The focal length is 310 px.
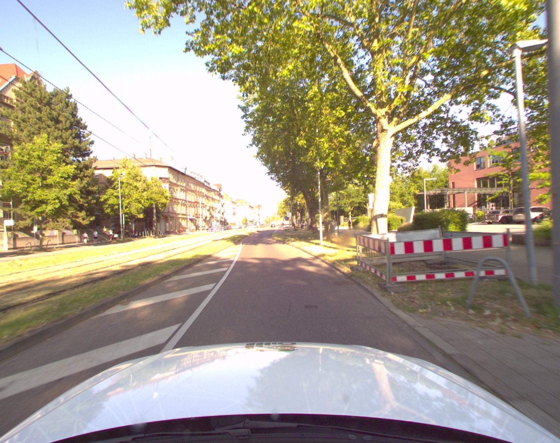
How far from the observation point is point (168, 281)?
9048mm

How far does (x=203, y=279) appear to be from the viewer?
30.4 feet

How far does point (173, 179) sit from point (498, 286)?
77.9 metres

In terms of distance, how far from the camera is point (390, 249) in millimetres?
6698

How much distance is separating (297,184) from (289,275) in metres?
25.6

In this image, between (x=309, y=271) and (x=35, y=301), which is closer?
(x=35, y=301)

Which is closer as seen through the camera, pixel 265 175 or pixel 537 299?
pixel 537 299

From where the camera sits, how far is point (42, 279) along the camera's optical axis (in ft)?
32.4

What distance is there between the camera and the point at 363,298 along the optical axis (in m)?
6.43

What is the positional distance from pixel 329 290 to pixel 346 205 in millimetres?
63367

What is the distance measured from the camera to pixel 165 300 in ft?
21.4

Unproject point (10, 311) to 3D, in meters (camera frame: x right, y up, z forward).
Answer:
(-5.30, -1.75, 5.89)

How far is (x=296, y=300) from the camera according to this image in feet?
21.0

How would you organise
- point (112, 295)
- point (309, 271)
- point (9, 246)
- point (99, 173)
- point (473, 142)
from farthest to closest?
1. point (99, 173)
2. point (9, 246)
3. point (473, 142)
4. point (309, 271)
5. point (112, 295)

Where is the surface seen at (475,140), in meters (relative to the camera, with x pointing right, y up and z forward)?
(9.55, 3.91, 15.76)

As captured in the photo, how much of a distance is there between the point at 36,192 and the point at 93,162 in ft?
54.7

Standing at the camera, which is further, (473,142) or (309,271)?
(473,142)

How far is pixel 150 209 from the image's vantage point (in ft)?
212

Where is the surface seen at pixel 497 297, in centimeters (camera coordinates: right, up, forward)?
(369, -128, 549)

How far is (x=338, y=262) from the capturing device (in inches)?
446

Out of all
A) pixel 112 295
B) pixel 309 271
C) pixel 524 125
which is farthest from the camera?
pixel 309 271

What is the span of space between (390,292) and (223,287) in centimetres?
393

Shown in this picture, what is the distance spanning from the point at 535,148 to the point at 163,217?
69.0 meters
